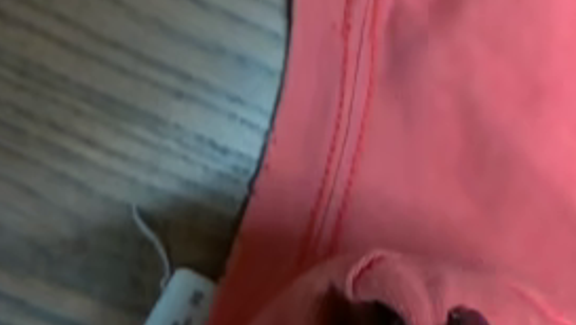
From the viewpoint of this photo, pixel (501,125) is 175 millimeters away.
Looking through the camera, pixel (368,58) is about 167 millimeters away.
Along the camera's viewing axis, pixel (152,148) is 161 millimeters out.
